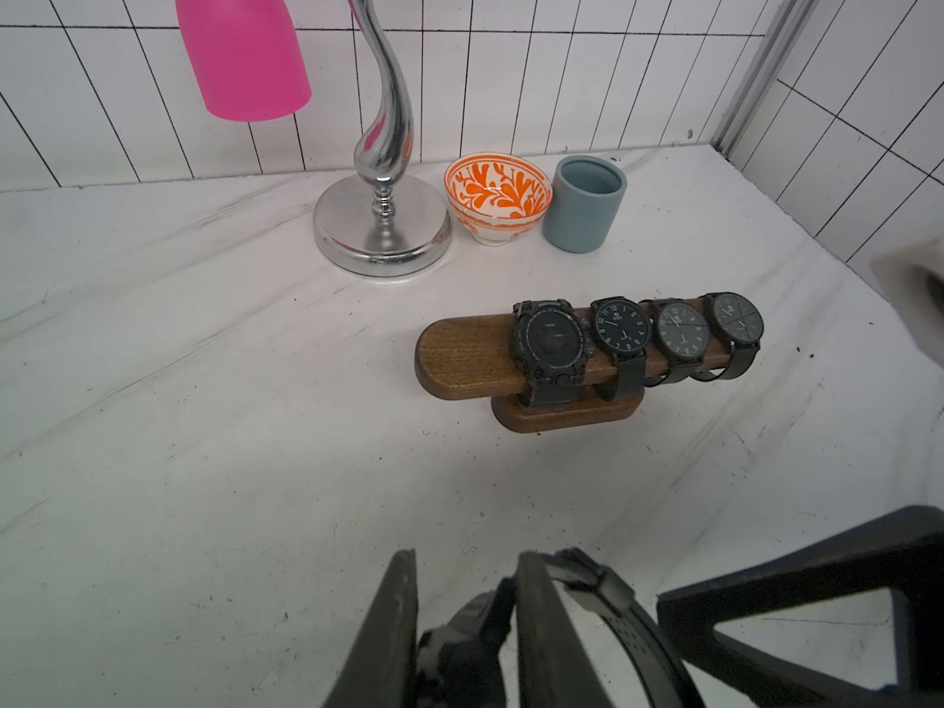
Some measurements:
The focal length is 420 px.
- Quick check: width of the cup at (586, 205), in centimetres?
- 6.6 cm
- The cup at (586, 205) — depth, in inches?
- 16.7 in
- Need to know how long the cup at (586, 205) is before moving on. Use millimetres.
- 101 mm
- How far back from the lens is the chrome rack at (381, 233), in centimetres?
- 41.9 cm
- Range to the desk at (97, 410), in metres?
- 0.304 m
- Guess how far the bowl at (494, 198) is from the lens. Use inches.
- 19.0 in
